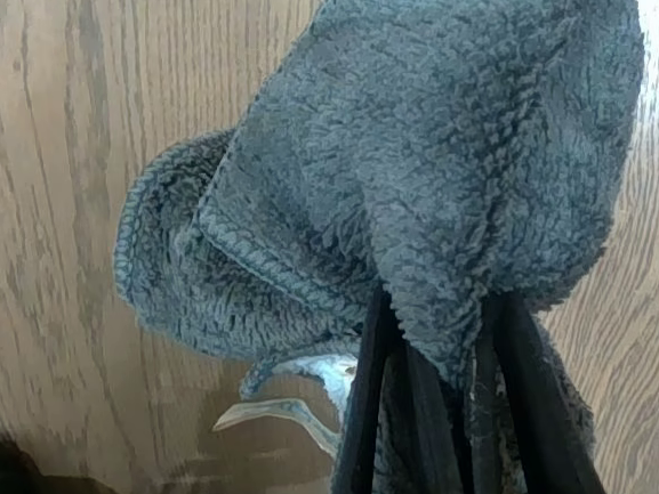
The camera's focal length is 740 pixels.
Question: When you look at this picture and think about how far things are from the camera, which would you say is nearer, the surface at x=120, y=480 or the surface at x=185, y=2?
A) the surface at x=120, y=480
B) the surface at x=185, y=2
Answer: B

Question: Which one's nearer, the surface at x=207, y=62 or the surface at x=31, y=314?
A) the surface at x=31, y=314
B) the surface at x=207, y=62
Answer: B

Question: Find the distance between the surface at x=255, y=421 and the camera.
A) 19.6 centimetres
B) 12.0 centimetres
C) 52.0 centimetres
D) 31.9 centimetres
Answer: C

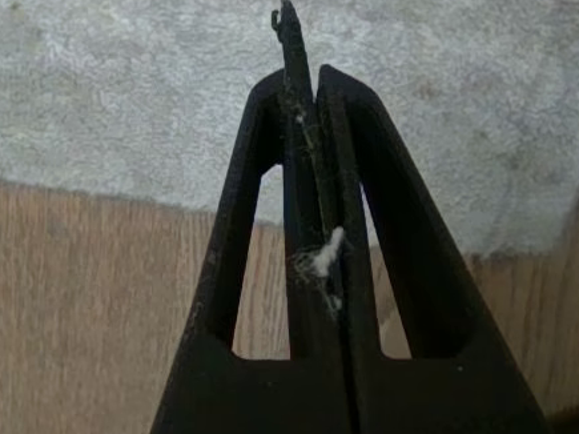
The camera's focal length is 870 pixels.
Question: When you look at this picture and think about how far things are from the camera, which would you say is nearer, the surface at x=136, y=346 or the surface at x=140, y=131?
A) the surface at x=136, y=346
B) the surface at x=140, y=131
Answer: B

Question: Which one's nearer, the surface at x=95, y=300 or the surface at x=73, y=27?
A) the surface at x=73, y=27
B) the surface at x=95, y=300
Answer: A

Question: Find the distance between the surface at x=442, y=157 and the camera.
A) 113.5 centimetres
B) 74.6 centimetres
C) 49.1 centimetres
D) 32.3 centimetres
Answer: C

